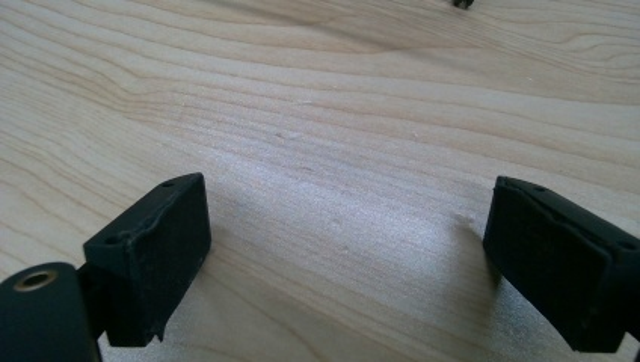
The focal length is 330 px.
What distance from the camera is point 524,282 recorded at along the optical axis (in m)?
0.073

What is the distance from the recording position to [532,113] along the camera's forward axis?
0.122 meters

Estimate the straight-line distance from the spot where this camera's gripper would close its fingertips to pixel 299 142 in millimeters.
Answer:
26

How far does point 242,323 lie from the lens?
3.54 inches

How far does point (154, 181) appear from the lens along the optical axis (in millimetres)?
109

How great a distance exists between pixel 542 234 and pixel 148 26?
163mm

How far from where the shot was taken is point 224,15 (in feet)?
0.477

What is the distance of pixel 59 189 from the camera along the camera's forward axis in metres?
0.108

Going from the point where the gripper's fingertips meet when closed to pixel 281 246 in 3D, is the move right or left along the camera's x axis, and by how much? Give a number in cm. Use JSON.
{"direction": "left", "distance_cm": 2.0}

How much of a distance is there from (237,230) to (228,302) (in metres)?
0.021

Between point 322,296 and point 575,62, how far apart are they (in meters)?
0.138

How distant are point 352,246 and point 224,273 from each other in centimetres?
3.9

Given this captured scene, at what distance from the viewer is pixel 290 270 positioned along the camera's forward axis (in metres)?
0.096

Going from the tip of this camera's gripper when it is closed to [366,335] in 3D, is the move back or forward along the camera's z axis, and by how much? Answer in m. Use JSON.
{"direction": "back", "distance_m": 0.024}

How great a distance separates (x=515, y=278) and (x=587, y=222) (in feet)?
0.068

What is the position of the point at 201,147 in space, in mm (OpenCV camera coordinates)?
(-41, -12, 115)

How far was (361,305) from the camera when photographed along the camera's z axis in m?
0.092

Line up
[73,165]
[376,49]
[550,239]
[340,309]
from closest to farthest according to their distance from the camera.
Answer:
[550,239], [340,309], [73,165], [376,49]

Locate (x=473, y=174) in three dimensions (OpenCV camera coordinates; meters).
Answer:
(0.052, -0.002, 0.110)

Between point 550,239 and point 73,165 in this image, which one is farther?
point 73,165

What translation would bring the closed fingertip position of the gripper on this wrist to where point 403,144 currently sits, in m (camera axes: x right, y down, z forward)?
(0.021, -0.019, 0.003)

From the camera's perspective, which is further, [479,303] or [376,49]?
[376,49]

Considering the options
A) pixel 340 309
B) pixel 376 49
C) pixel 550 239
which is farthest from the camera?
pixel 376 49

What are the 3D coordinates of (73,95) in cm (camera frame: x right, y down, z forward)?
(-9.5, -3.3, 12.5)

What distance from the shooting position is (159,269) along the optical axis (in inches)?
2.40

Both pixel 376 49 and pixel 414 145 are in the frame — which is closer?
pixel 414 145
